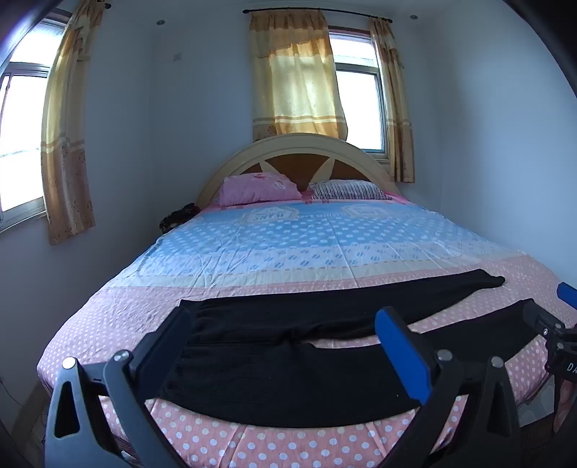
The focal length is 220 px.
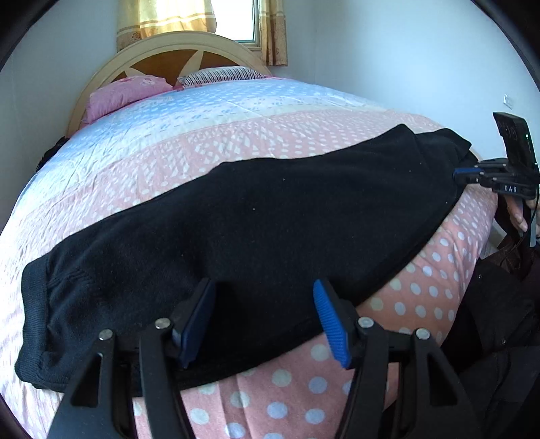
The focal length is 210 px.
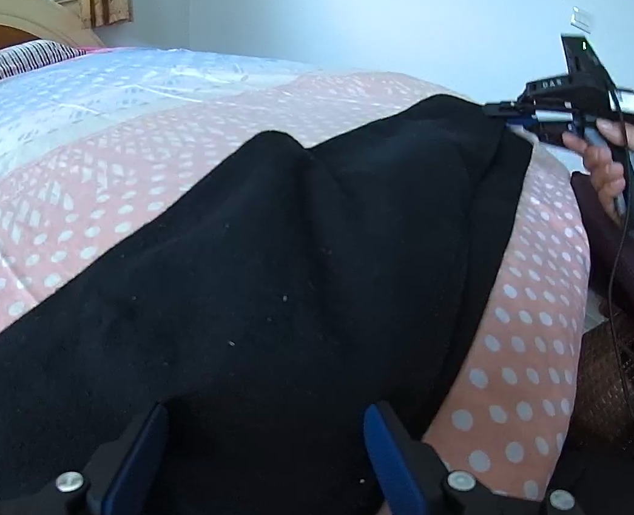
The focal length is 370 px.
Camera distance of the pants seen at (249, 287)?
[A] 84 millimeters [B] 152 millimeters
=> [B]
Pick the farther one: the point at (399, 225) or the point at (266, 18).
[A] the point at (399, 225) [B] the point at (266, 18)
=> [B]
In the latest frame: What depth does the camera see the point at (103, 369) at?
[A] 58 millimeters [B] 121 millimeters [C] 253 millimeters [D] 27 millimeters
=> [B]
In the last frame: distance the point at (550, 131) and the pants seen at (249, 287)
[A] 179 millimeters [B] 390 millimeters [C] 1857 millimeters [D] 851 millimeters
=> [B]
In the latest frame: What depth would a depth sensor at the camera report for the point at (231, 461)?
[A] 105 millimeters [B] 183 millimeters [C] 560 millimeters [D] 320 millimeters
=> [A]
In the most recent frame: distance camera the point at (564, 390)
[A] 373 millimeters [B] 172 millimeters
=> [B]
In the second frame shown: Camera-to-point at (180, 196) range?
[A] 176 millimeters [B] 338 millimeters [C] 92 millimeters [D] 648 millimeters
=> [A]
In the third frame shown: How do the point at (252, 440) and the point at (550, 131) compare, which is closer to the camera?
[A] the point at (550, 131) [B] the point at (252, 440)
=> [B]
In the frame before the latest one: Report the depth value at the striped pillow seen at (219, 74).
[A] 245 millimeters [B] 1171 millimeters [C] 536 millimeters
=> [B]
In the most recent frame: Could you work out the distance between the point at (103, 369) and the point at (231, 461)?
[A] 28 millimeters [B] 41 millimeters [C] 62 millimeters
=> [C]
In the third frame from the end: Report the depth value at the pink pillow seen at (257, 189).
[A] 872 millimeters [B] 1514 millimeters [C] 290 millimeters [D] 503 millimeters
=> [B]
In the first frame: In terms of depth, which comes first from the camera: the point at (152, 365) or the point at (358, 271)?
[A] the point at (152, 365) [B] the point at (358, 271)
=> [A]
